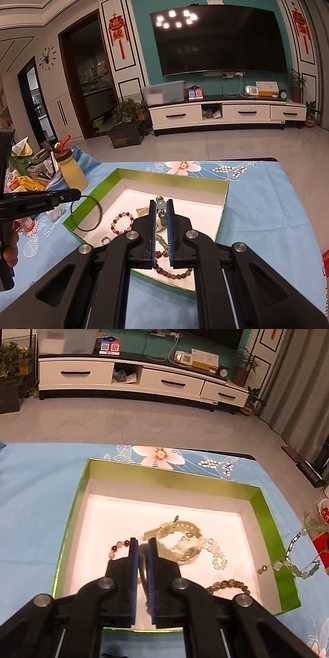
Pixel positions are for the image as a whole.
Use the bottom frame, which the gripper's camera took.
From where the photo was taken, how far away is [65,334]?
1025 mm

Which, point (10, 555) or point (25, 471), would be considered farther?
point (25, 471)

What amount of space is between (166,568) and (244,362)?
97.66 inches

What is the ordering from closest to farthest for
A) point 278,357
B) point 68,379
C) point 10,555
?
1. point 10,555
2. point 68,379
3. point 278,357

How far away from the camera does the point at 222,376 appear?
1.82m

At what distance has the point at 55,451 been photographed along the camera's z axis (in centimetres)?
34.3

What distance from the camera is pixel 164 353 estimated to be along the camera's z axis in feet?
5.42

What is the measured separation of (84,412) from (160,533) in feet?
4.58

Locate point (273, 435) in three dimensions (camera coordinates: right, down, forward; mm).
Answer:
(1359, -690, 2178)

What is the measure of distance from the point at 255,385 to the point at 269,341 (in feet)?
2.11

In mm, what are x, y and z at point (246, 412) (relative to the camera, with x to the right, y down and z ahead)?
(1045, -986, 2260)

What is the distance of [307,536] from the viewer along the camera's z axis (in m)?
0.39

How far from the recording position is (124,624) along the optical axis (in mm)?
67

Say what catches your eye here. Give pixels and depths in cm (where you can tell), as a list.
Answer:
- green bead necklace [289,564]
- green box [268,513]: 28.9 cm
- clear bead bracelet [218,554]
- pale watch [178,539]

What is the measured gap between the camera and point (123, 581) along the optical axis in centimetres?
8.2

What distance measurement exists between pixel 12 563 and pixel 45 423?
125.7 cm

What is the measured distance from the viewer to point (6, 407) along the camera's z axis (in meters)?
1.09

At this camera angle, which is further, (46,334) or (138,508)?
(46,334)
